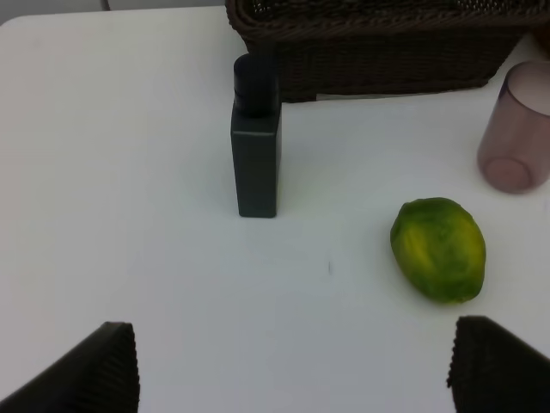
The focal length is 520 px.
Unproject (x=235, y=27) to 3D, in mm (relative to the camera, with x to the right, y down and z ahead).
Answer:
(-33, -154, 461)

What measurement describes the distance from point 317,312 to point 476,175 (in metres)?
0.21

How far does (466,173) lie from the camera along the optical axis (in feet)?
1.60

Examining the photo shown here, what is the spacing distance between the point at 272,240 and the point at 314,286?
5.5cm

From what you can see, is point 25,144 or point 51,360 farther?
point 25,144

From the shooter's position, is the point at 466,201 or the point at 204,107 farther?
the point at 204,107

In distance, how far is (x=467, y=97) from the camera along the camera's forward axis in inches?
21.66

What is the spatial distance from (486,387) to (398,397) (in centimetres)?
28.0

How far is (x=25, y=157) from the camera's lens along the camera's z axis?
0.51m

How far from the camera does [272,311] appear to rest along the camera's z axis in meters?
0.40

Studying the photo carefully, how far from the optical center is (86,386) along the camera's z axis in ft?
0.29

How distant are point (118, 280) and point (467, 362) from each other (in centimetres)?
35.6

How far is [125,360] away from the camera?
0.10 meters

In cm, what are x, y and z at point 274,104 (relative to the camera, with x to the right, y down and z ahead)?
(0.1, -6.9, 36.6)

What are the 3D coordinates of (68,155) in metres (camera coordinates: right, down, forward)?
(-0.198, -0.046, 0.510)

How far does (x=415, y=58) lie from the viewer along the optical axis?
19.69 inches

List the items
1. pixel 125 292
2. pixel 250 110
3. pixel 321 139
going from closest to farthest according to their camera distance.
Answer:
pixel 250 110 → pixel 125 292 → pixel 321 139

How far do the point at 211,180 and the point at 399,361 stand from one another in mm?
228

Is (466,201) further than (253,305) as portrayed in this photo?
Yes

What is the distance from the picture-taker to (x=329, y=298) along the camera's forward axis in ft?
1.34

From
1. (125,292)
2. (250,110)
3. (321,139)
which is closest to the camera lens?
(250,110)

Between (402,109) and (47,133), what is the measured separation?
0.36 meters

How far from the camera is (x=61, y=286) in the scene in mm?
419
